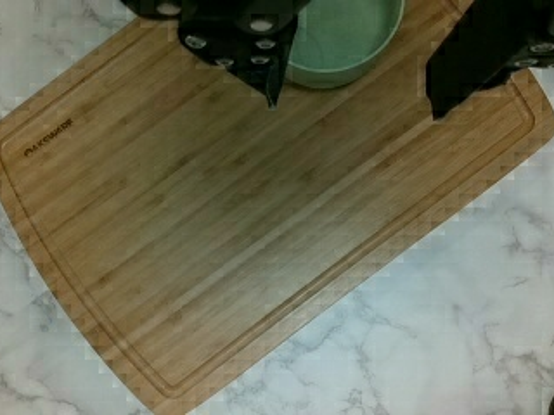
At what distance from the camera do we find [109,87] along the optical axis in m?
0.458

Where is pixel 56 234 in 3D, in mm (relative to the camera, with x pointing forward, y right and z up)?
(440, -185, -22)

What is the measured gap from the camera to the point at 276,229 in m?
0.437

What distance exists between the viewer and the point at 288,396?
0.435 meters

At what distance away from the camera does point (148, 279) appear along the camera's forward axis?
0.434m

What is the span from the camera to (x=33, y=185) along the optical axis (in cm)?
44.8

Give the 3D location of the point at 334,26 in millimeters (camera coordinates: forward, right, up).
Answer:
(444, 48, 150)

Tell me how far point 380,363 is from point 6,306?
318mm

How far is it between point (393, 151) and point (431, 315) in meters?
0.136

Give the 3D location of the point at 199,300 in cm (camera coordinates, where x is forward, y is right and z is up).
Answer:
(43.2, -6.3, -7.5)

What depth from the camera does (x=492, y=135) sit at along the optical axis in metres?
0.441

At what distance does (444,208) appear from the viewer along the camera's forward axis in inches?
17.17

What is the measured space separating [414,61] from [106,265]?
30.4cm

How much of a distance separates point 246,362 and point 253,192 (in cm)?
13.7

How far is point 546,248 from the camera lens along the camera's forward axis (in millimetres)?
442

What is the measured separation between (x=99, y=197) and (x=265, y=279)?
15.5 centimetres

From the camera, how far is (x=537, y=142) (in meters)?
0.445

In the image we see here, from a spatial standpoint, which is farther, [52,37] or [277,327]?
[52,37]

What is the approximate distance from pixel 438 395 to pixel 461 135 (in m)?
0.208
